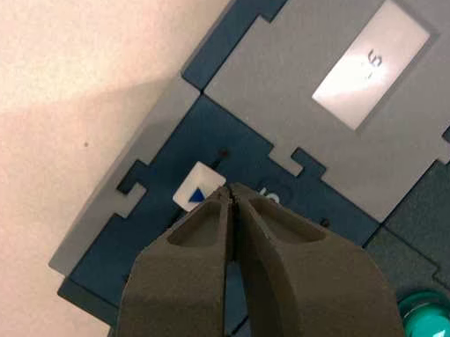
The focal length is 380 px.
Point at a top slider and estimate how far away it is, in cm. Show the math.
Location: (200, 186)
Endpoints: (183, 208), (212, 170)
Apparent size = sqrt((212 - 183)^2 + (208 - 170)^2) = 48 px
Actual size ≈ 2.0 cm
Distance = focal length * actual size / apparent size = 380 * 2.0 / 48 = 15.8 cm
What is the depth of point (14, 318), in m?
0.265
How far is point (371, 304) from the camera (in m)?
0.069
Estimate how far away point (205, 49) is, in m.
0.149
